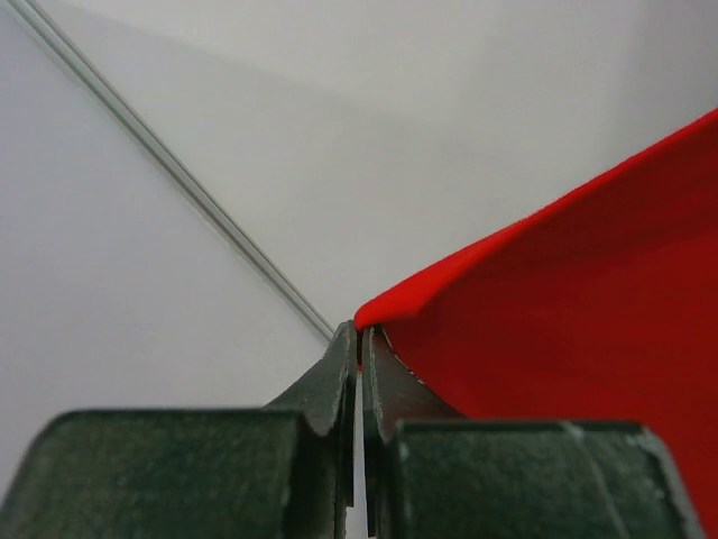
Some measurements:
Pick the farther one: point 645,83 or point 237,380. Point 645,83.
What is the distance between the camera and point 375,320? 13.7 centimetres.
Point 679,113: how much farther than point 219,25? 15.9 centimetres.
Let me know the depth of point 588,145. 85.0 centimetres.
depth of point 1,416 49.3 centimetres.
